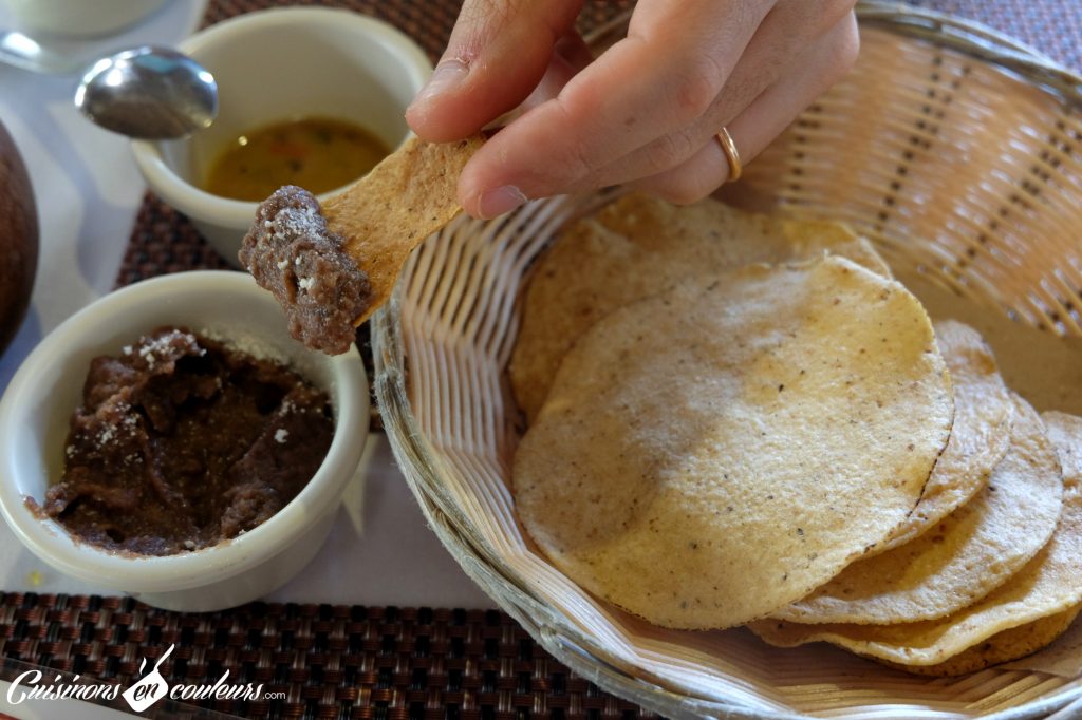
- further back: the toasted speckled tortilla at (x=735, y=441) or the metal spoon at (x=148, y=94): The metal spoon.
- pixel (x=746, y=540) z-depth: 323 mm.
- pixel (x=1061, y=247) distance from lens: 386 mm.
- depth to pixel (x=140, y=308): 349 mm.
